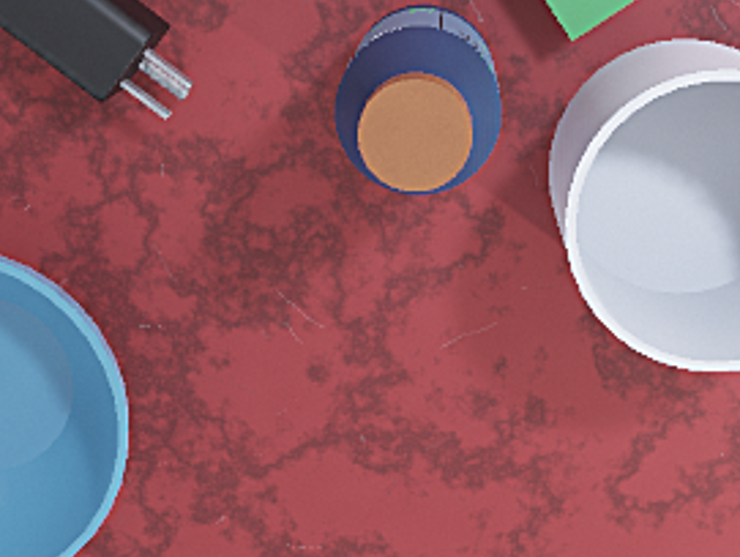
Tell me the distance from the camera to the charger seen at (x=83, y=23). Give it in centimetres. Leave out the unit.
45.1

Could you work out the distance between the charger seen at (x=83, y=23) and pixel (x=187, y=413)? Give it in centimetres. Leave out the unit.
14.9

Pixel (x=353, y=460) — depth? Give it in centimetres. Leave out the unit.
52.5

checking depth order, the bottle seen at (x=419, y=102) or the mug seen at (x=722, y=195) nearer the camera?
bottle

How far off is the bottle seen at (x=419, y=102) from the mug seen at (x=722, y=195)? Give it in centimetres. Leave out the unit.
15.9

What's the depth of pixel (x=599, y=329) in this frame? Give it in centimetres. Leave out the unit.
50.6

